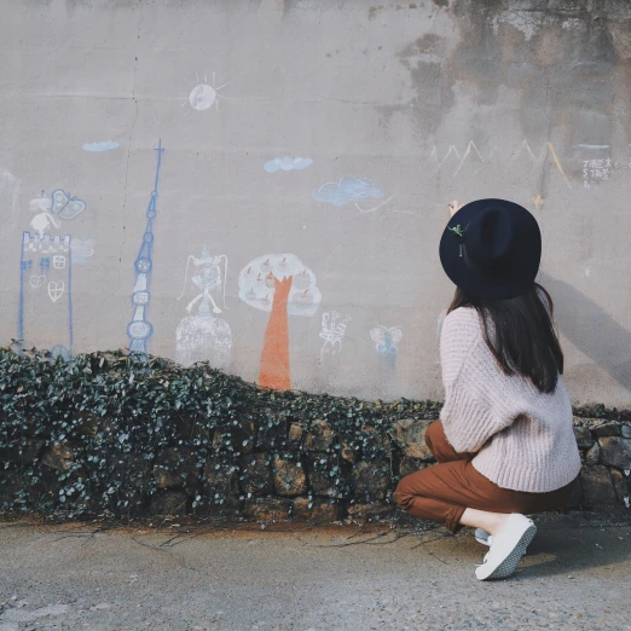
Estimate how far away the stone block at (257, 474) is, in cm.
412.1
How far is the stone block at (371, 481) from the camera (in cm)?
411.7
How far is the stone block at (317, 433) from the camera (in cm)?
414.5
